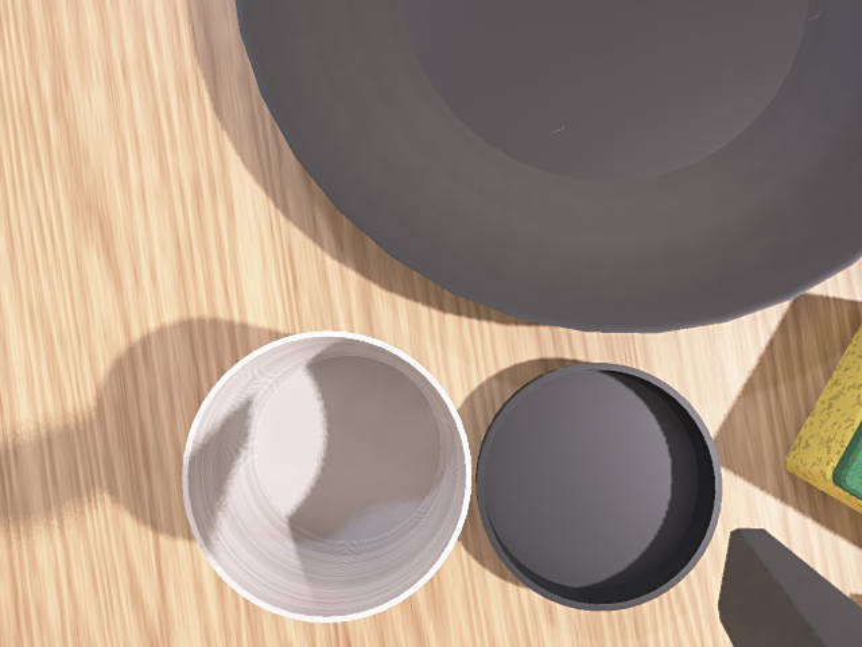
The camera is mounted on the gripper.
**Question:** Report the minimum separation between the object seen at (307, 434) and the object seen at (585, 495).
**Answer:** 9 millimetres

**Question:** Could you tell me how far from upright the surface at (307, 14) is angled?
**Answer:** 63°

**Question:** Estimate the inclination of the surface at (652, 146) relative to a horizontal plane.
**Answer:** 0°

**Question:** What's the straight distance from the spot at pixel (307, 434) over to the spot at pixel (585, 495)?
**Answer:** 91 millimetres

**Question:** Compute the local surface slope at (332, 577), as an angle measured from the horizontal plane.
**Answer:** 84°

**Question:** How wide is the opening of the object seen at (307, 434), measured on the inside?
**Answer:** 68 millimetres

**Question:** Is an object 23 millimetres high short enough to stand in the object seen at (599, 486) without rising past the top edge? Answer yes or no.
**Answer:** No

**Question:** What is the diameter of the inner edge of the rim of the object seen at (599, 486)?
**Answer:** 71 millimetres

